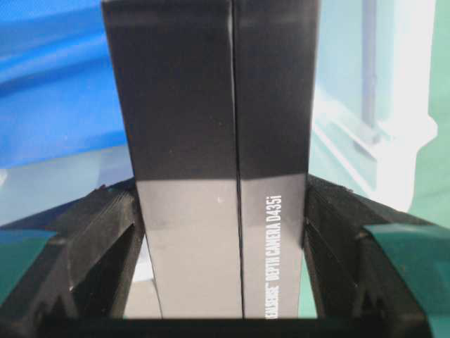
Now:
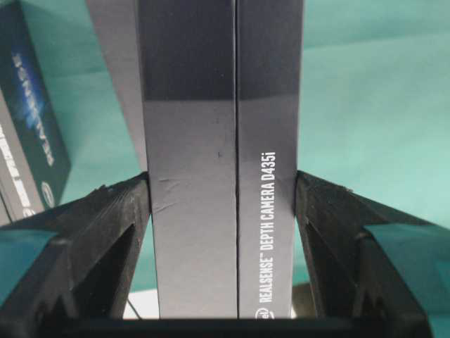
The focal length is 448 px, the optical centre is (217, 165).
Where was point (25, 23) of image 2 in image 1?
hidden
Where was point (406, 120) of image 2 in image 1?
hidden
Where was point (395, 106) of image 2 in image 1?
hidden
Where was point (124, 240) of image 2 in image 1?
on the gripper
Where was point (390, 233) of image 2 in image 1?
on the gripper
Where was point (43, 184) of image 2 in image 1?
out of view
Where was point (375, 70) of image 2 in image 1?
hidden
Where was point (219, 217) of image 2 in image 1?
out of view
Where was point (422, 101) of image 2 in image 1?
hidden
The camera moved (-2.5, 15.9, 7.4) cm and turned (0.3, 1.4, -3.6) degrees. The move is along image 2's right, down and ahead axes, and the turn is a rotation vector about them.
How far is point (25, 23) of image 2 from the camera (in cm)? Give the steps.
Match in image 1: hidden, so can't triangulate
Estimated depth ≈ 32.4 cm
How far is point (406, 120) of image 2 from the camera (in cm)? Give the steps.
Match in image 1: hidden, so can't triangulate
Estimated depth ≈ 39.7 cm
